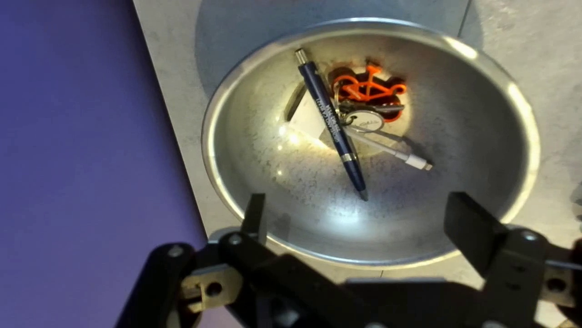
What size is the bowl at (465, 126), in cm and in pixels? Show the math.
Physical size: about 18.1 cm
Edge pixels: (203, 132), (539, 153)
Size in pixels = sqrt((539 - 203)^2 + (153 - 132)^2) = 337 px
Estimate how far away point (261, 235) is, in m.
0.13
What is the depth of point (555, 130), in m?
0.24
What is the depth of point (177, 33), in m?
0.25
